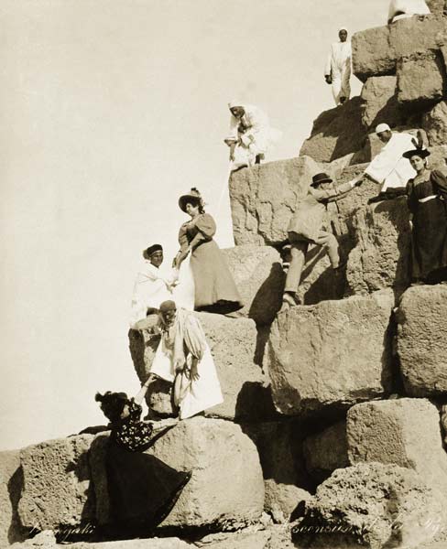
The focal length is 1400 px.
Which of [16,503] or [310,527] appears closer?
[310,527]

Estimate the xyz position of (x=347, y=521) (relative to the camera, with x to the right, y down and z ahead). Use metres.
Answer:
(1.19, 2.37, 13.42)

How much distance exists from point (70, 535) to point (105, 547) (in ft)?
6.28

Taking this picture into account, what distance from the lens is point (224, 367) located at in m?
15.7

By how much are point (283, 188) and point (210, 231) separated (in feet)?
5.04

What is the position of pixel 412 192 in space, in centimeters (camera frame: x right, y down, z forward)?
(205, -89, 1516)

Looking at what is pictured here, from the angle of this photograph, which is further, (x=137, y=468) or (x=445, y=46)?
(x=445, y=46)

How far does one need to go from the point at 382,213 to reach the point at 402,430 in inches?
104

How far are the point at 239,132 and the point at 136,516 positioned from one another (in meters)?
5.92

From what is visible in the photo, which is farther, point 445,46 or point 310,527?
point 445,46

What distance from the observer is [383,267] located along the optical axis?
15.5 meters

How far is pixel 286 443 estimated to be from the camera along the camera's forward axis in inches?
623

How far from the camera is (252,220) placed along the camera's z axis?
58.4ft

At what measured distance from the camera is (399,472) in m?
13.6

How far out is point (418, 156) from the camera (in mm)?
15375

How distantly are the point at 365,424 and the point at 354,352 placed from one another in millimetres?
881

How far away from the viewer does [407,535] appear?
1321 cm

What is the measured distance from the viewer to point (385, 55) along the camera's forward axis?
18656 mm

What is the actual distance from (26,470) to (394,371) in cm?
427

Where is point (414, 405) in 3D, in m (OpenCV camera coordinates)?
(1.96, 1.35, 14.35)

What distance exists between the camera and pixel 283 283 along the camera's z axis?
17.1m
